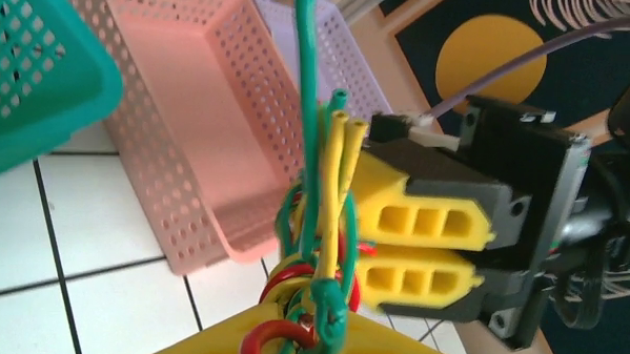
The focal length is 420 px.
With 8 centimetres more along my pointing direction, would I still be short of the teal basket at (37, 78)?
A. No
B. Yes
B. Yes
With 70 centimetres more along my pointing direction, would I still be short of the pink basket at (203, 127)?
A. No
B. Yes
A. No
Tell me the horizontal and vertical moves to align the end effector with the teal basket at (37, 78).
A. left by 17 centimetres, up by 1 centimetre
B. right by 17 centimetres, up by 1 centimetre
A. left by 17 centimetres, up by 1 centimetre
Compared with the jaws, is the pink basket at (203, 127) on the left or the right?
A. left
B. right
A. left
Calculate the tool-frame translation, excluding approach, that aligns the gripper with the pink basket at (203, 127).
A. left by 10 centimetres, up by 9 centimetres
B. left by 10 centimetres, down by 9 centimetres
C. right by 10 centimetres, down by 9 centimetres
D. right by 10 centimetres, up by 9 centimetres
B. left by 10 centimetres, down by 9 centimetres
